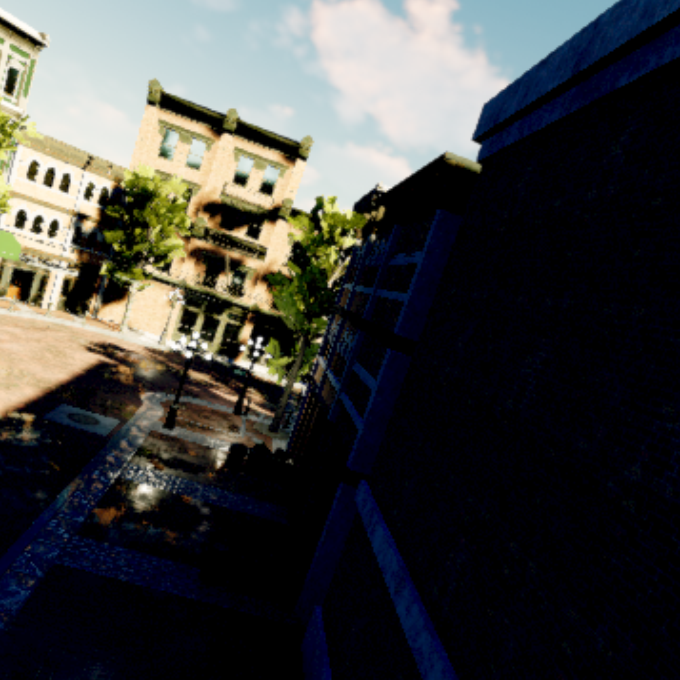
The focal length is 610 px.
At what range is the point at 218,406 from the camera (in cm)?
2792

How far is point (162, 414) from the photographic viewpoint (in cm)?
2348

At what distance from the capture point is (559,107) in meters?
7.91

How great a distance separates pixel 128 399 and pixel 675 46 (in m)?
22.6

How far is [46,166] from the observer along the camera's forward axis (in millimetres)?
35080

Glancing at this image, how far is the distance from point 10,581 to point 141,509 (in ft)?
15.2

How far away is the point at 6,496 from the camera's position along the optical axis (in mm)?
13432

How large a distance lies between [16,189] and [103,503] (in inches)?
1039

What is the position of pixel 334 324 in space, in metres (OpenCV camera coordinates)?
(-0.26, -0.46, 22.12)

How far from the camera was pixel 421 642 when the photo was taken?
646 cm

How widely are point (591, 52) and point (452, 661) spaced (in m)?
6.68

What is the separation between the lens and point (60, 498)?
13.9 metres

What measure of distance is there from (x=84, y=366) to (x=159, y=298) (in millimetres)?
14165

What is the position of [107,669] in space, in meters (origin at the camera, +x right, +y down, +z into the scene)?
(-3.63, 5.16, 9.01)

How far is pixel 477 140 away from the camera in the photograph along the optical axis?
35.4ft

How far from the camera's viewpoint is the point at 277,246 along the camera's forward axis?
136 feet

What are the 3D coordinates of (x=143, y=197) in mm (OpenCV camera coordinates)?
(-11563, -8200, 35950)
